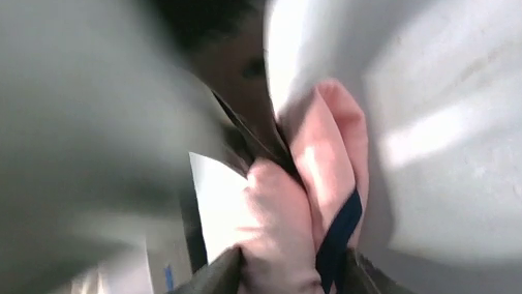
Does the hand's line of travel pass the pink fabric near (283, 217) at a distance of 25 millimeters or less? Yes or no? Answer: yes
